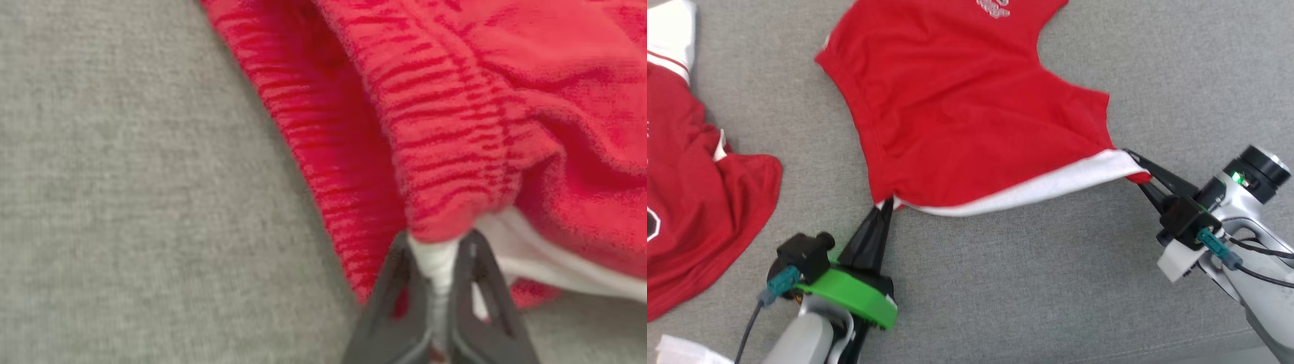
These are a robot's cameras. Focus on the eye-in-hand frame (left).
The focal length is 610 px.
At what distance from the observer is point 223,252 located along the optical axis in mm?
107

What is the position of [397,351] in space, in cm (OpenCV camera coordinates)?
(0.9, 2.1, 7.5)

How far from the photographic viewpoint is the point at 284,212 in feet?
0.380

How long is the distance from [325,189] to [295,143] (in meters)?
0.013

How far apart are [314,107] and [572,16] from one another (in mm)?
59

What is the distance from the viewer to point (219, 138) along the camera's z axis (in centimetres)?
12.4

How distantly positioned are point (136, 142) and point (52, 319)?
3.7 centimetres

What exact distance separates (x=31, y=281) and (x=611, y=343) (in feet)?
0.342

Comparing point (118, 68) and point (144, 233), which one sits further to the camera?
point (118, 68)

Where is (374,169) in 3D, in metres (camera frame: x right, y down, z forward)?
(0.010, -0.003, 0.118)

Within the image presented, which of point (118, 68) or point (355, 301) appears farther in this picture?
point (118, 68)

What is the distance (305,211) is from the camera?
4.63 inches

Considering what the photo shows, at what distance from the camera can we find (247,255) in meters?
0.108

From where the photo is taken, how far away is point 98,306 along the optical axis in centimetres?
9.6

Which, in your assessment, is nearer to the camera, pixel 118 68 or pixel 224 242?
pixel 224 242

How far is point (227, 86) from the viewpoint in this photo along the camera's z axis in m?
0.135

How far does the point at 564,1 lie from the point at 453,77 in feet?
0.140

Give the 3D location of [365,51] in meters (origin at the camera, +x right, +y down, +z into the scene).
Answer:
(0.008, -0.024, 0.111)

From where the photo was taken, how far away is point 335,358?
3.90 inches

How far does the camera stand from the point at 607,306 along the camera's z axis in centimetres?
11.9

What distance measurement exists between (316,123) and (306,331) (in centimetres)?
4.5
